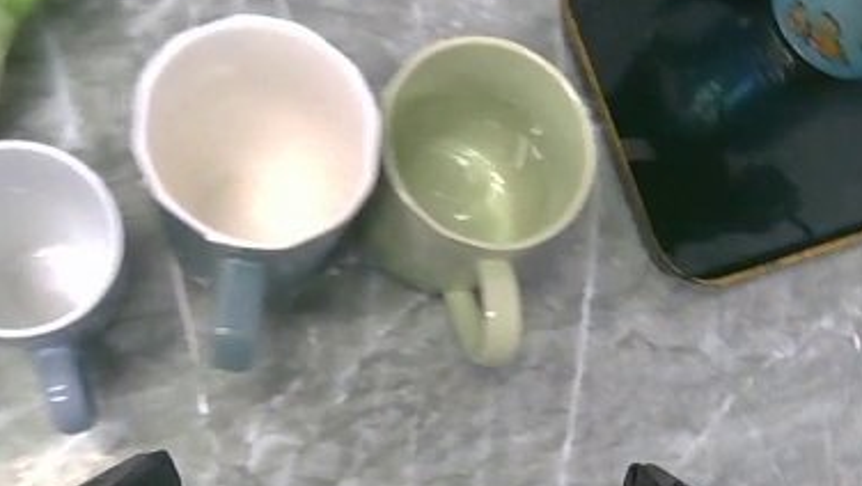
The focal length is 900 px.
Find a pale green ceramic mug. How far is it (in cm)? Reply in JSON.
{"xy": [489, 131], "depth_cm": 41.3}
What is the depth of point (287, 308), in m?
0.408
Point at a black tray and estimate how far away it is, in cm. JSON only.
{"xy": [764, 161], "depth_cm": 47.9}
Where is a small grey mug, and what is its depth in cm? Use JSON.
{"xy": [10, 228], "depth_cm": 35.3}
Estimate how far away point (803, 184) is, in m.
0.482
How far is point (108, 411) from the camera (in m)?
0.383
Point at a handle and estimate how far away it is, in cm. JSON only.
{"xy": [489, 310], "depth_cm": 34.2}
